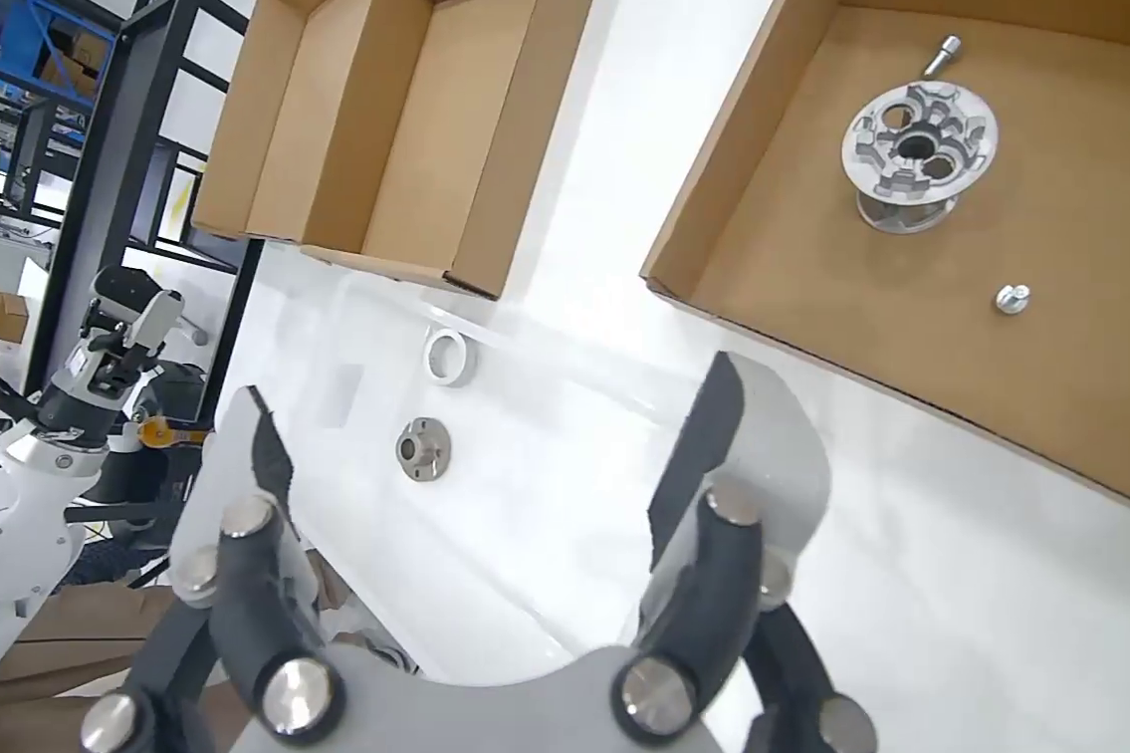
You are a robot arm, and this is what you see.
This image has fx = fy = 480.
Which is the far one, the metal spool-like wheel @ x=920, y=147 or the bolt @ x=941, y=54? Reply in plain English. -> Of the metal spool-like wheel @ x=920, y=147 and the bolt @ x=941, y=54, the more remote from the camera is the bolt.
